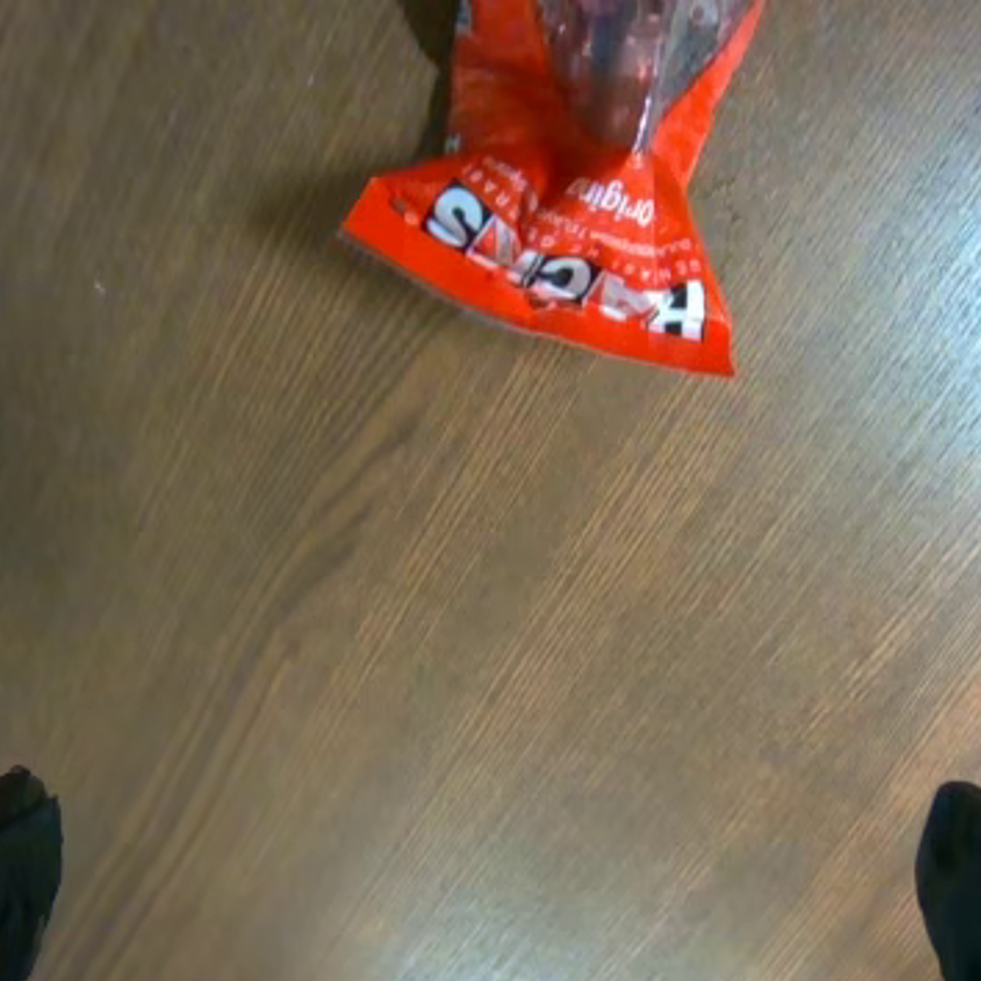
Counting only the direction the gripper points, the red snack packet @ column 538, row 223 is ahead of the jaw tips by 7 in.
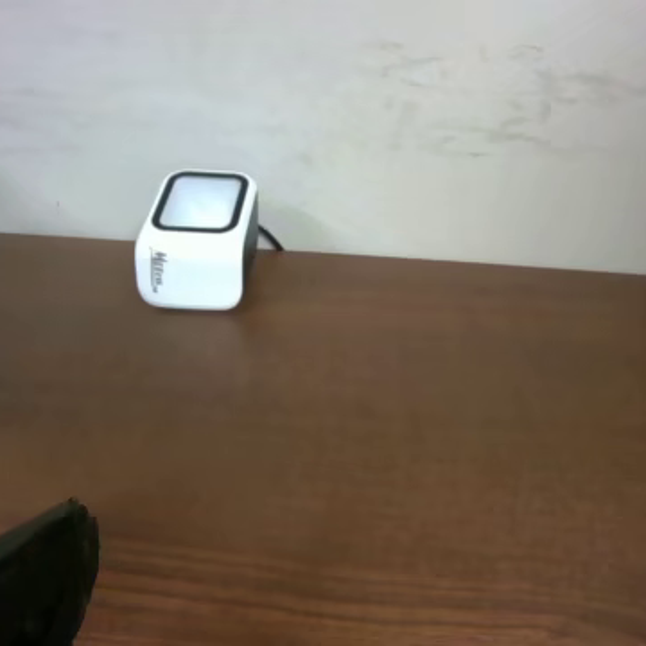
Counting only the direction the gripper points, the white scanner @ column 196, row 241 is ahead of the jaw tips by 15 in.
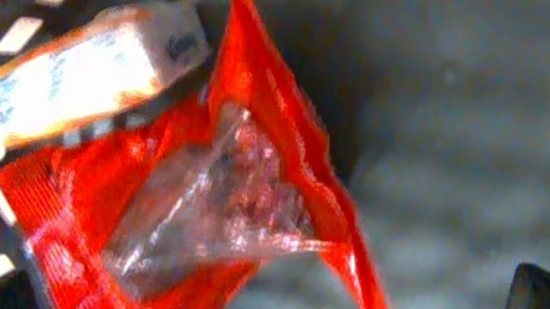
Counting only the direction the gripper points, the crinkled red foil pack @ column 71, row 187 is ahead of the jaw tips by 3 in.
